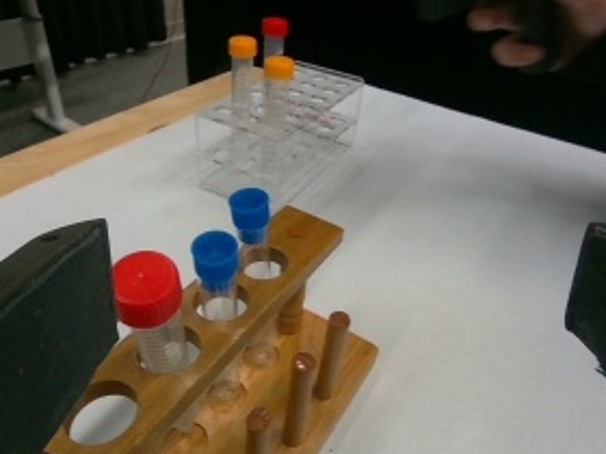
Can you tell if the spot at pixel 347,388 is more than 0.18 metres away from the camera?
Yes.
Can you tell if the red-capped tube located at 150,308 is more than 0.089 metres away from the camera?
Yes.
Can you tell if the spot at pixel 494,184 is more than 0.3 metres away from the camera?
Yes.
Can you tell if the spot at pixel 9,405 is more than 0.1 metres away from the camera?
No.
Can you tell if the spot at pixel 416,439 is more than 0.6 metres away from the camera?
No.
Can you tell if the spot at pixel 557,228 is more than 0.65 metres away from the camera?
No.
